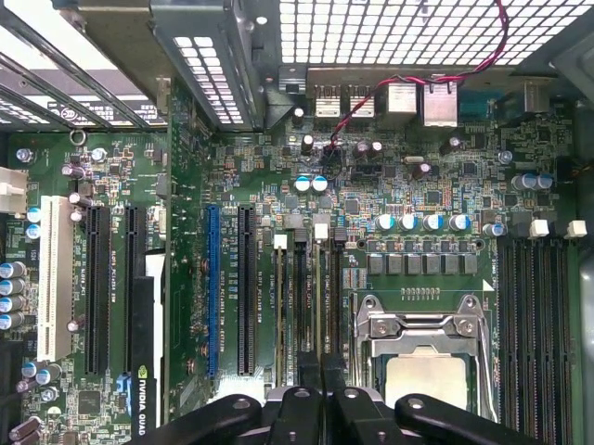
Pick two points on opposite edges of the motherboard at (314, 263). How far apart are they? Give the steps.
True size ≈ 30.7 cm
Edges: (22, 264), (575, 263)
Apparent size = sqrt((575 - 22)^2 + (264 - 263)^2) = 553 px
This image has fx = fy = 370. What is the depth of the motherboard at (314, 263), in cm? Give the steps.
Distance from the camera = focal length * true size / apparent size = 370 * 30.7 / 553 = 20.5 cm
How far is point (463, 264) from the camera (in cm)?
20.4
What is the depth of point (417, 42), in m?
0.151
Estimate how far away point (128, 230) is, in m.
0.196
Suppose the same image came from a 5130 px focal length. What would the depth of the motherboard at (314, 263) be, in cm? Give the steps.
Distance from the camera = focal length * true size / apparent size = 5130 * 30.7 / 553 = 284.8 cm
